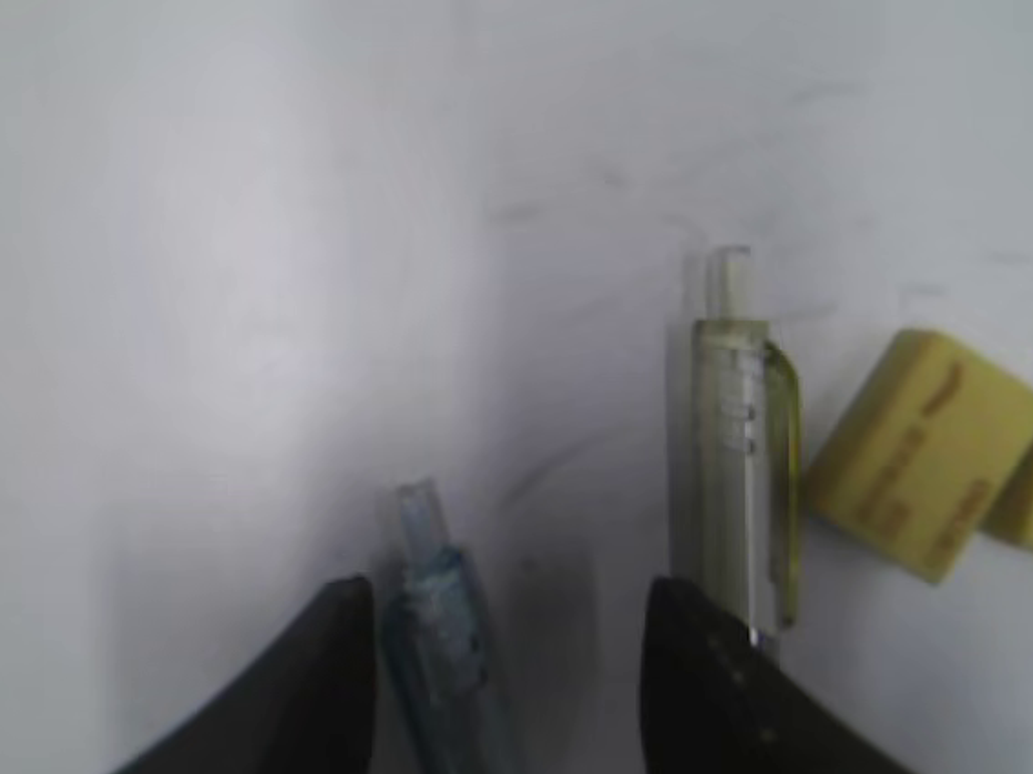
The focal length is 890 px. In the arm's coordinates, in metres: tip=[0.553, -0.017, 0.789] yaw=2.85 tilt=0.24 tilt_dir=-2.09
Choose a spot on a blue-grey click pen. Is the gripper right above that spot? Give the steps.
Blue-grey click pen: at (454, 711)
Going straight down, the gripper lands at: (500, 618)
Gap right in the image ≈ -0.007 m
Gap up in the image ≈ -0.012 m
Image right, in the arm's axes = (cos(yaw), sin(yaw)) = (cos(2.85), sin(2.85)) = (-0.958, 0.287)
Image up, in the arm's axes = (-sin(yaw), cos(yaw)) = (-0.287, -0.958)
Move = gap right * image right + gap up * image up = -0.007 * (-0.958, 0.287) + (-0.012) * (-0.287, -0.958) = (0.010, 0.009) m
Target = tip + move = (0.553, -0.017) + (0.010, 0.009) = (0.563, -0.008) m
Length of the move = sqrt(0.010^2 + 0.009^2) = 0.013 m
Lined up (within 0.02 m)? 0.013 < 0.02, so yes
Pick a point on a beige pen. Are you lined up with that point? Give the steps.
Beige pen: at (735, 474)
Going straight down, the gripper lands at: (500, 618)
Gap right in the image ≈ 0.034 m
Gap up in the image ≈ 0.023 m
Image right, in the arm's axes = (cos(yaw), sin(yaw)) = (cos(2.85), sin(2.85)) = (-0.958, 0.287)
Image up, in the arm's axes = (-sin(yaw), cos(yaw)) = (-0.287, -0.958)
Move = gap right * image right + gap up * image up = 0.034 * (-0.958, 0.287) + 0.023 * (-0.287, -0.958) = (-0.039, -0.012) m
Target = tip + move = (0.553, -0.017) + (-0.039, -0.012) = (0.514, -0.029) m
Length of the move = sqrt((-0.039)^2 + (-0.012)^2) = 0.041 m
Lined up (within 0.02 m)? 0.041 >= 0.02, so no
